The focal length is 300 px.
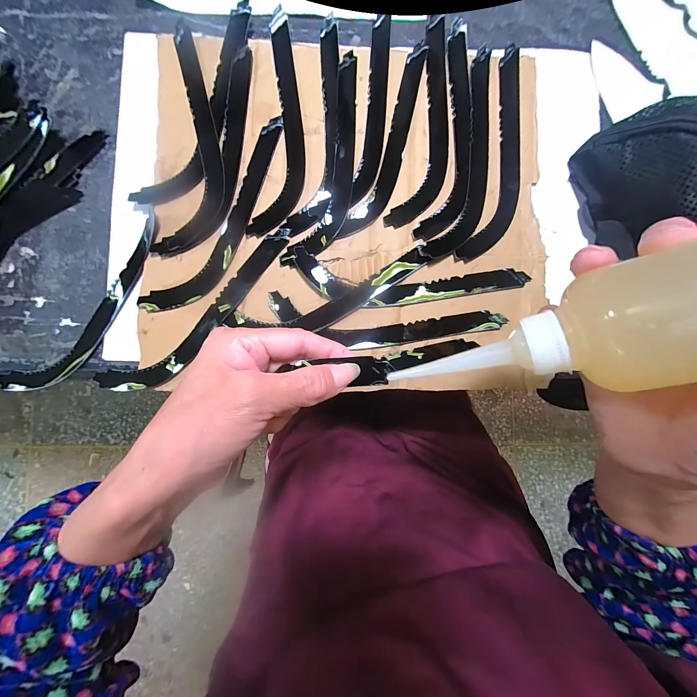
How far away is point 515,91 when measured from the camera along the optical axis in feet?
0.965

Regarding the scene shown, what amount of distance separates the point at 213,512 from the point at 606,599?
116.1cm

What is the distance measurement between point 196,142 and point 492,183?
28.2 cm

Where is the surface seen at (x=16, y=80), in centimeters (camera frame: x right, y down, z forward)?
(-31.8, -25.7, 29.1)

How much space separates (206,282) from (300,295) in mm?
87

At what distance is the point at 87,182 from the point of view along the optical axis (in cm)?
28.8

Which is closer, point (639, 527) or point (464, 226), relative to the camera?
point (639, 527)

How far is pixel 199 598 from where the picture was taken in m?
1.013

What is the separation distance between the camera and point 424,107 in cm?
29.6

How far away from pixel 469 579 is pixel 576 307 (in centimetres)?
24.5

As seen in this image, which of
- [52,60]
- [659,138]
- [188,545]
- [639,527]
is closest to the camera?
[639,527]

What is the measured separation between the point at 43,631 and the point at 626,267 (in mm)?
303

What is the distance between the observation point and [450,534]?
30.3 centimetres

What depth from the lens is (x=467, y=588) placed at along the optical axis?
0.244 meters

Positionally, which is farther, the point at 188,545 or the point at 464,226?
the point at 188,545

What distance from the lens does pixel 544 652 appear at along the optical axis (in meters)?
0.190

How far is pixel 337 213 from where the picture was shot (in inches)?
11.06

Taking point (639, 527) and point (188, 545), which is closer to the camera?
point (639, 527)

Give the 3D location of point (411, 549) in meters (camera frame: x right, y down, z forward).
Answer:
(0.059, 0.189, 0.285)

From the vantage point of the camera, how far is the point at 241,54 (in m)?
0.287

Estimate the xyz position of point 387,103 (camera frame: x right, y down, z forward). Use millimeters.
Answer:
(37, -237, 293)

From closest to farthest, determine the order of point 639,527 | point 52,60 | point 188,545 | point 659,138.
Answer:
point 639,527 → point 659,138 → point 52,60 → point 188,545

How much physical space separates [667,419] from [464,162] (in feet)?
0.844
